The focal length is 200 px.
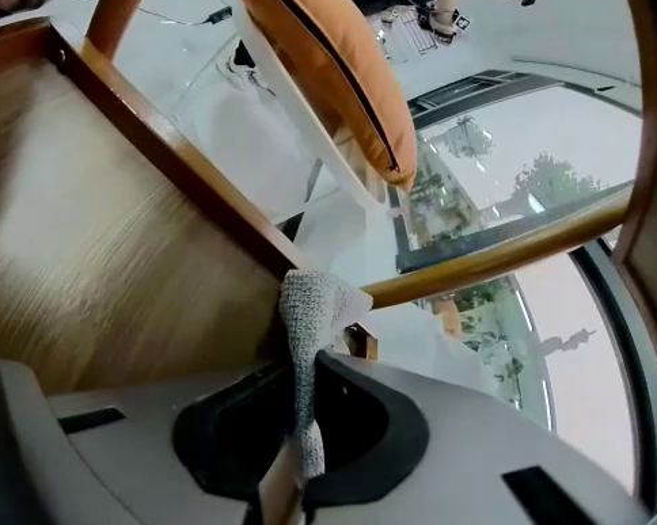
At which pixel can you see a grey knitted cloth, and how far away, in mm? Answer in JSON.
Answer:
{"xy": [310, 309], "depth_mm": 101}

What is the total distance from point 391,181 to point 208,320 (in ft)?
1.60

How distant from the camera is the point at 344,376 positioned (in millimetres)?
81

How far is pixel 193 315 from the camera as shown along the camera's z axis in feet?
0.24

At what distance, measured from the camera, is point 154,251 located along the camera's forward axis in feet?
0.21

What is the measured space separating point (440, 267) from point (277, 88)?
269 mm

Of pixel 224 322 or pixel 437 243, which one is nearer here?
pixel 224 322

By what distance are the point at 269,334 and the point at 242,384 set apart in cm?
3.5

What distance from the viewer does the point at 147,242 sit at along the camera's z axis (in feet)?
0.20

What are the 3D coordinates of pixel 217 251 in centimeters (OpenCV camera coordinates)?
(-5.2, -0.5, 8.9)

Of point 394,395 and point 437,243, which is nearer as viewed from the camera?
point 394,395

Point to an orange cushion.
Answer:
[326,42]

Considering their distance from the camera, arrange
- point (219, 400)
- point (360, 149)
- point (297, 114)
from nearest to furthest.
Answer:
point (219, 400), point (297, 114), point (360, 149)

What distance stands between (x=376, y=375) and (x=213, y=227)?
0.326 feet

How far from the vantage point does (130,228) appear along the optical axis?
57 millimetres

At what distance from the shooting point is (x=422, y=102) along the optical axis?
76.62 inches

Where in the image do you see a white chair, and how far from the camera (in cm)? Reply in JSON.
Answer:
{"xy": [312, 129], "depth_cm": 24.1}

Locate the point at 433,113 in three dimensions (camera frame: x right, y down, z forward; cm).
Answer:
(102.5, -137.9, 157.8)

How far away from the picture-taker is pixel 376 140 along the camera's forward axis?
346 millimetres

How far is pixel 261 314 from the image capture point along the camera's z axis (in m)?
0.10
